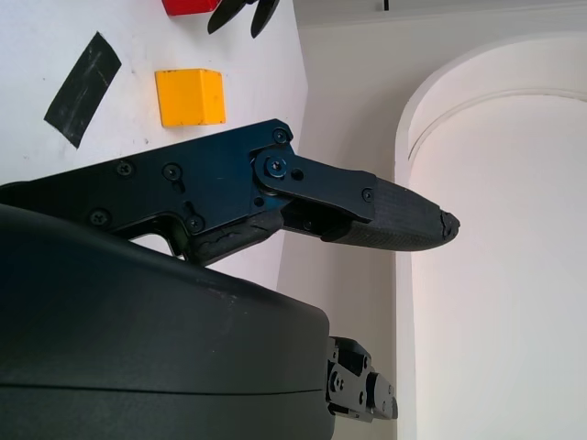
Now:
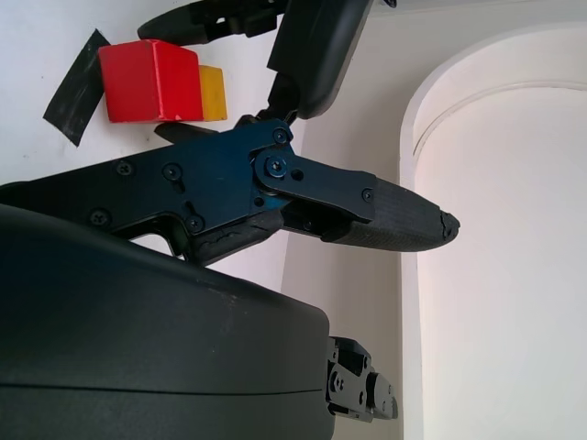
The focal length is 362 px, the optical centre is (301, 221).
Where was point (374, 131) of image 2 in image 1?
[370, 135]
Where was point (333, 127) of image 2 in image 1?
[328, 131]
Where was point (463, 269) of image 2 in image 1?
[459, 272]
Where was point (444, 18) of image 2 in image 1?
[438, 25]
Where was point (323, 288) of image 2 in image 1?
[318, 291]
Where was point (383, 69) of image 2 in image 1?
[379, 73]
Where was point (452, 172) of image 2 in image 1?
[447, 176]
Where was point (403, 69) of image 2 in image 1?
[398, 74]
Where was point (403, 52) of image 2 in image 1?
[398, 58]
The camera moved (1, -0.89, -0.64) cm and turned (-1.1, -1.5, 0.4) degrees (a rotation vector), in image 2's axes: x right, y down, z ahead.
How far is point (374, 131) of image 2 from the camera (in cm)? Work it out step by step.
In image 1: (370, 135)
Lens distortion: small
Without the rotation = (370, 135) rotated by (1.1, 1.5, -0.4) degrees = (380, 127)
Shift in x = 380 − 374 = 6 px, too small to triangulate
Estimated depth ≈ 78.5 cm
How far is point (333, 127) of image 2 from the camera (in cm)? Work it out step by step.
In image 1: (328, 131)
Lens distortion: small
Without the rotation = (328, 131) rotated by (1.1, 1.5, -0.4) degrees = (337, 123)
Shift in x = 337 − 333 = 4 px, too small to triangulate
Estimated depth ≈ 81.7 cm
